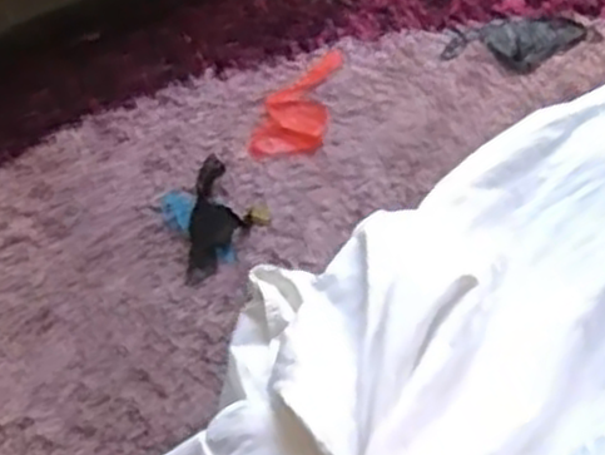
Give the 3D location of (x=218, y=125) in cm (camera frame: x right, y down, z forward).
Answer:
(-15.0, -18.1, 169.2)

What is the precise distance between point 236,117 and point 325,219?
0.877 feet

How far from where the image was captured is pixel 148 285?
1516 millimetres

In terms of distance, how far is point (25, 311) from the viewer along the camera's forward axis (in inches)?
59.10

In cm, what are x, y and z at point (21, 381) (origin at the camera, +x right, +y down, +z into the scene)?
(-42.1, 23.0, 143.3)

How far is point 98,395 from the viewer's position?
1.417 metres

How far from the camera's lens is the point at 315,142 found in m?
1.664

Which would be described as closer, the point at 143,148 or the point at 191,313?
the point at 191,313

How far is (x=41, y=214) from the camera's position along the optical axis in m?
1.592

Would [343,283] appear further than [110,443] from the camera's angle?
No

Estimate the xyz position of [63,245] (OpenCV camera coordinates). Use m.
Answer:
(-0.393, 0.028, 1.562)

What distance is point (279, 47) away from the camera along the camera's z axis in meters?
1.784

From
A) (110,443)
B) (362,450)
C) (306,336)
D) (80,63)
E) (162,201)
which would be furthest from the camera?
(80,63)

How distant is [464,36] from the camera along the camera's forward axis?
1794 millimetres

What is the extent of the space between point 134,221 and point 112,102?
276 mm

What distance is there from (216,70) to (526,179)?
92.8 centimetres

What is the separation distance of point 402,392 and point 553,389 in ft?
0.420

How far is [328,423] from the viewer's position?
0.728m

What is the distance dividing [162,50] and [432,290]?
3.701 feet

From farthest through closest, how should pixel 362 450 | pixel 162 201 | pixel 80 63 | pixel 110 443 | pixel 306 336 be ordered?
pixel 80 63 → pixel 162 201 → pixel 110 443 → pixel 306 336 → pixel 362 450

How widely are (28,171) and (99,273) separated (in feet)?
0.843

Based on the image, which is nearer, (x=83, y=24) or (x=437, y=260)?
(x=437, y=260)

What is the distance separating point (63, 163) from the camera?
1654 millimetres
